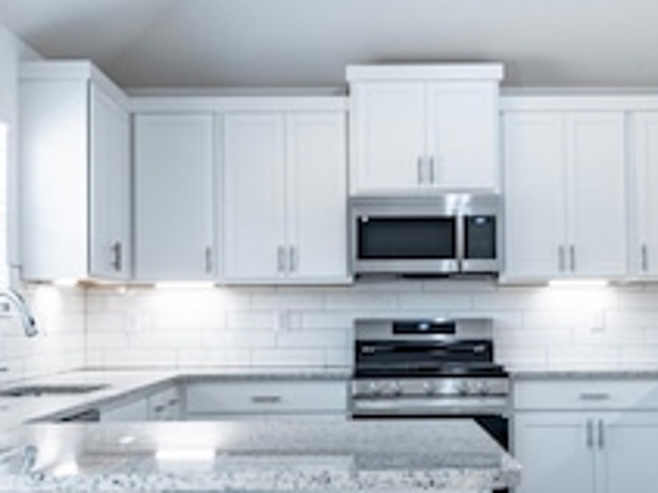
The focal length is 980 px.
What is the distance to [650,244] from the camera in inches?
200

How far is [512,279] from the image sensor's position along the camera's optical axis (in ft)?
16.8

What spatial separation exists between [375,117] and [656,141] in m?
1.48

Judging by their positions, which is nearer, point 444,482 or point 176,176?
point 444,482

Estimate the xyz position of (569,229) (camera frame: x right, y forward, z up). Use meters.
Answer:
(1.27, 5.12, 0.09)

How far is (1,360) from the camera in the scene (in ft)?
13.6

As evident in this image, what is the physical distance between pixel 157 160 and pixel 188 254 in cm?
52

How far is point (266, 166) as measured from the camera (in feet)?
17.0

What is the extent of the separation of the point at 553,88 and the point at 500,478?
4050 millimetres

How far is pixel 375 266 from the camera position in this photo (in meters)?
5.08

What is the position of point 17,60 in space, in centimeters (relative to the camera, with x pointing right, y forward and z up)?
(-136, 442, 81)

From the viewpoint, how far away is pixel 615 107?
202 inches

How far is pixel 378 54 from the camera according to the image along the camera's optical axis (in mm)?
5312

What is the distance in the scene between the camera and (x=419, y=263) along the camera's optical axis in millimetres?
5059

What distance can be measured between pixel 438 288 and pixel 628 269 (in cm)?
102

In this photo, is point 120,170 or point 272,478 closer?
point 272,478

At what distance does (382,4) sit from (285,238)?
1.29 m

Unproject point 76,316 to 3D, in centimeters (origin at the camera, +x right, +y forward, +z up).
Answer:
(-131, 519, -37)

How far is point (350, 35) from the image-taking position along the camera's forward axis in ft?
17.1

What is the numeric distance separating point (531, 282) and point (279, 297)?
138 cm
